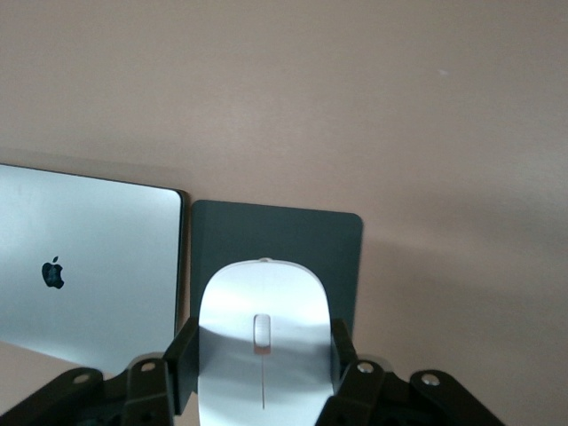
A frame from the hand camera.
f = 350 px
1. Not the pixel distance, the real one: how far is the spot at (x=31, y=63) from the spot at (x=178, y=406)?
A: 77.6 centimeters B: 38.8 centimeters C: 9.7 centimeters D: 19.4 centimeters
B: 38.8 centimeters
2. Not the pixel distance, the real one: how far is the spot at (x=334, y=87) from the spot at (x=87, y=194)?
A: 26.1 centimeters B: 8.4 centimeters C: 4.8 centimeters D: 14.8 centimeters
A: 26.1 centimeters
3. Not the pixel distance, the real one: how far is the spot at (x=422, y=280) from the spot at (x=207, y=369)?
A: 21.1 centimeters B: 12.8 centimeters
A: 21.1 centimeters
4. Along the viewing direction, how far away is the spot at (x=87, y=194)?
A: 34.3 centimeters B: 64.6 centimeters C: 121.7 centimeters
A: 34.3 centimeters
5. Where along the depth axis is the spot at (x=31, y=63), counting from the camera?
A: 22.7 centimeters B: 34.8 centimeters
B: 34.8 centimeters
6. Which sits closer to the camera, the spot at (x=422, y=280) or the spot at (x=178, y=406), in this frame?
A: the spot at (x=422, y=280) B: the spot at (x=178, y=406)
B: the spot at (x=178, y=406)
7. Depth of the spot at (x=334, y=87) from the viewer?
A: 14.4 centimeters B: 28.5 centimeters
B: 28.5 centimeters
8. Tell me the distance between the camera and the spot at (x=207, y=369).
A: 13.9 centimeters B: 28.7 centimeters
A: 13.9 centimeters
